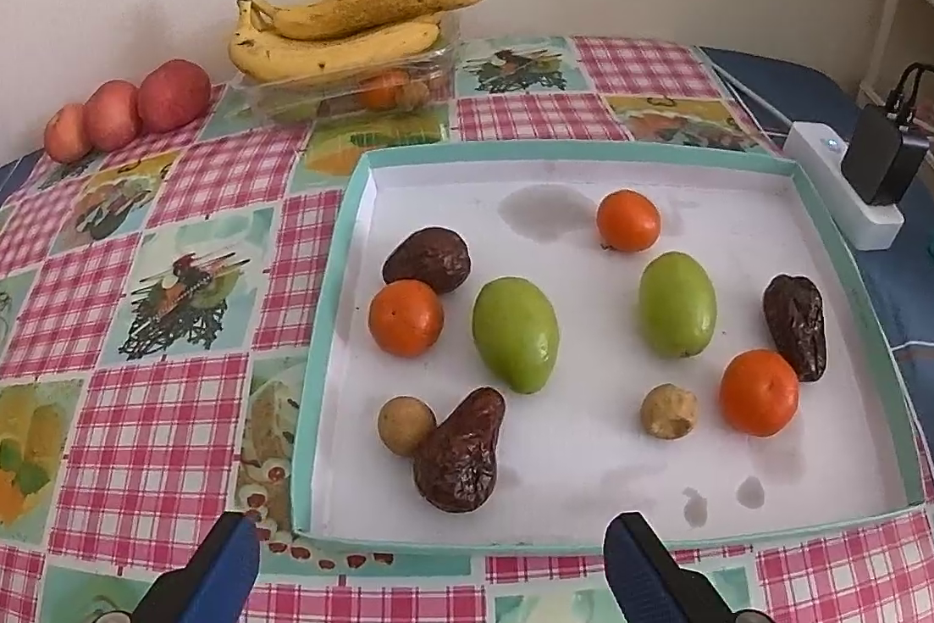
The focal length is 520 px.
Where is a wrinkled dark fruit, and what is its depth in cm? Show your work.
Position in the image: (455, 462)
Endpoints: (449, 512), (463, 400)
Span in the image = √((463 − 449)² + (512 − 400)²) = 113 px
True span ≈ 4.7 cm
Distance from the camera = focal length × true span ÷ span in the image = 520 × 4.7 ÷ 113 = 21.6 cm
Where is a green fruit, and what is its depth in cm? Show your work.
Position in the image: (516, 336)
Endpoints: (515, 277), (515, 391)
Span in the image = 391 − 277 = 114 px
True span ≈ 5.1 cm
Distance from the camera = focal length × true span ÷ span in the image = 520 × 5.1 ÷ 114 = 23.3 cm
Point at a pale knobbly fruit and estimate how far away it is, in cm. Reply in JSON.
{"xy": [667, 412], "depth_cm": 20.3}
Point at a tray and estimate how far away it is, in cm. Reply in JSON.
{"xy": [578, 462], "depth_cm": 21.8}
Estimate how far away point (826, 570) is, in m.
0.175
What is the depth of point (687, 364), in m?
0.232
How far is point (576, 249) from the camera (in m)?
0.273
